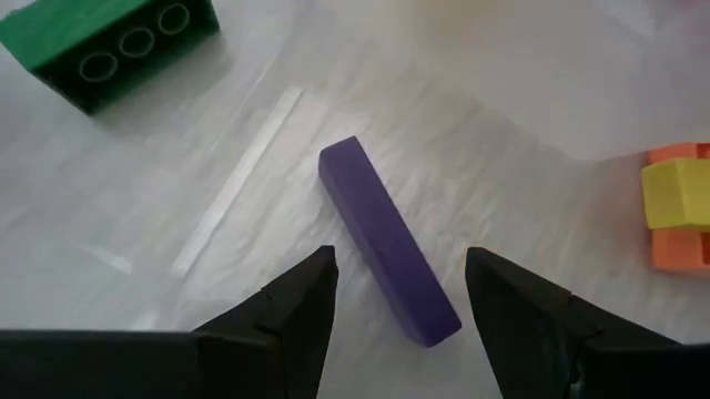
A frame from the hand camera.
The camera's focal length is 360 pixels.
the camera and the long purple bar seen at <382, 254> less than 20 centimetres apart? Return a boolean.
true
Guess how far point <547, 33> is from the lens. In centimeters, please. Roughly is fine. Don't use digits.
eighteen centimetres
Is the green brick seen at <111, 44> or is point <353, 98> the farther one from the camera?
point <353, 98>
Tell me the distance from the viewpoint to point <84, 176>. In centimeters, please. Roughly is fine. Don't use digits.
fourteen centimetres
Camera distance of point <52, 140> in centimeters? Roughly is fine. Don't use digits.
fourteen centimetres
